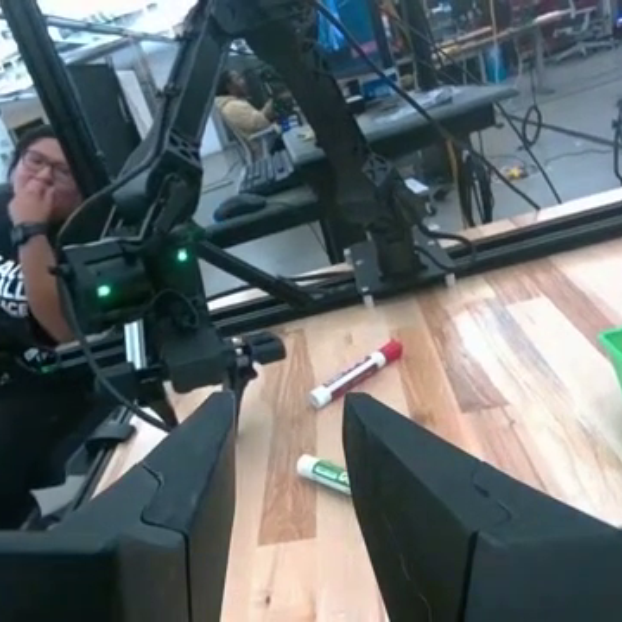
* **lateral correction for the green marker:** right
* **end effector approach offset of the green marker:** 29.3 cm
